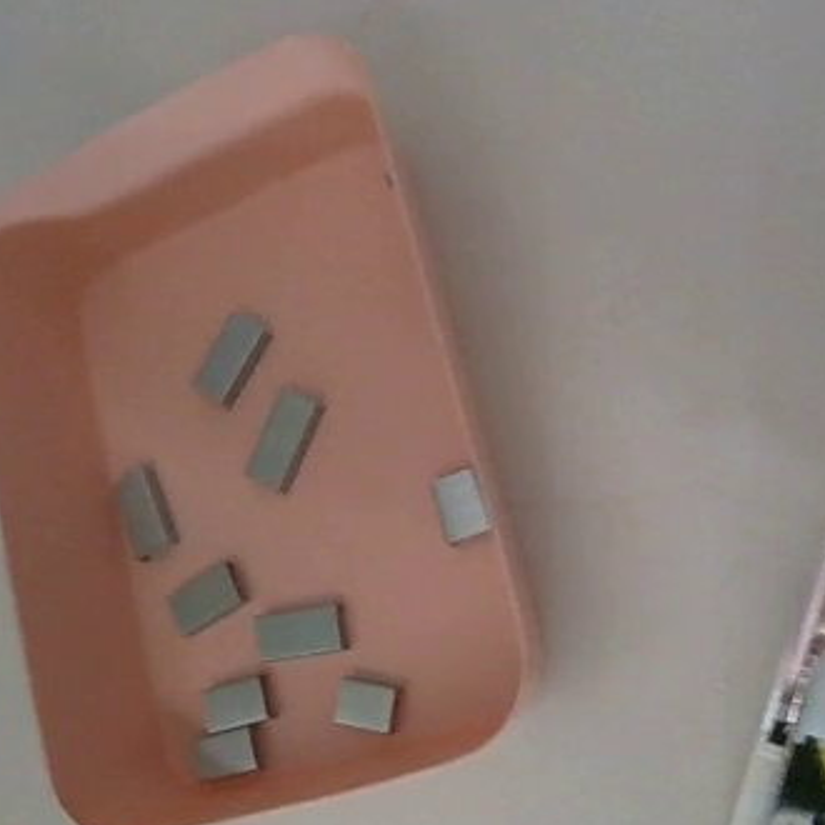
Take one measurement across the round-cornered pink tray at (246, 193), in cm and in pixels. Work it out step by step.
Physical span ≈ 18.7 cm
Edges: (146, 111), (317, 795)
Span in pixels = √((317 - 146)² + (795 - 111)²) = 705 px
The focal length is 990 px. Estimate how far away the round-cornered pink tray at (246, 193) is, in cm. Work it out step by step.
Distance from the camera = focal length × physical span / span in pixels = 990 × 18.7 / 705 = 26.3 cm
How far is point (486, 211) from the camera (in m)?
0.26
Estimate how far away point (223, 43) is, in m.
0.30
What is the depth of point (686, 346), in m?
0.24
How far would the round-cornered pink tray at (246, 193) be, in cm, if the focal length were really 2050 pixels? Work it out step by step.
Distance from the camera = focal length × physical span / span in pixels = 2050 × 18.7 / 705 = 54.4 cm
